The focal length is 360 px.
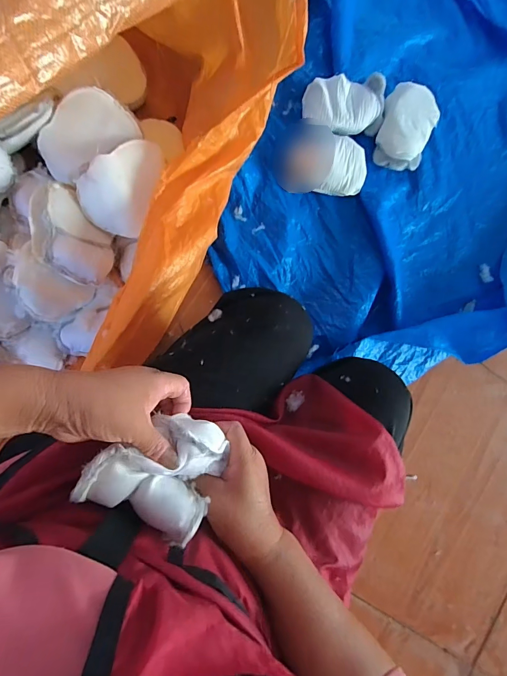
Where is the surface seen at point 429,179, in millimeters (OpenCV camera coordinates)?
(414, -371, 839)

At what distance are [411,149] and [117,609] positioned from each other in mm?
923

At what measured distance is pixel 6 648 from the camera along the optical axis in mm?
170

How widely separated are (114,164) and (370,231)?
1.774 ft

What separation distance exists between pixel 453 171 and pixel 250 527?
36.02 inches

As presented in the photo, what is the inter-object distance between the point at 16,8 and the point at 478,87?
1002 mm

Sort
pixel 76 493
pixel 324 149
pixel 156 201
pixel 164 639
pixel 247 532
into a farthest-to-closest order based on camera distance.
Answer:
1. pixel 324 149
2. pixel 156 201
3. pixel 247 532
4. pixel 76 493
5. pixel 164 639

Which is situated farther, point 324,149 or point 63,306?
point 324,149

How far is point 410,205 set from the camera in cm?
83.7

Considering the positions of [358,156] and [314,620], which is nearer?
[314,620]

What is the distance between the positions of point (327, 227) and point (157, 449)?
26.12 inches

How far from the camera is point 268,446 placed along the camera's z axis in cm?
38.0

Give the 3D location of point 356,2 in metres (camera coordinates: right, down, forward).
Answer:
(0.234, -0.762, 0.813)

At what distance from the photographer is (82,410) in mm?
274

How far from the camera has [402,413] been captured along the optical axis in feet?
1.47

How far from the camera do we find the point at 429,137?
809 mm

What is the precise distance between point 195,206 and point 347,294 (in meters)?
0.37

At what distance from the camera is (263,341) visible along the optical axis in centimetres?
42.4

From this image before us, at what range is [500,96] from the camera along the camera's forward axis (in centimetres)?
86.8

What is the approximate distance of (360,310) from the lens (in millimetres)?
757

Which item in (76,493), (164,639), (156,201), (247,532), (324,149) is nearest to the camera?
(164,639)

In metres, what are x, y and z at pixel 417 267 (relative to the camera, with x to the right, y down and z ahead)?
(0.383, -0.165, 0.836)
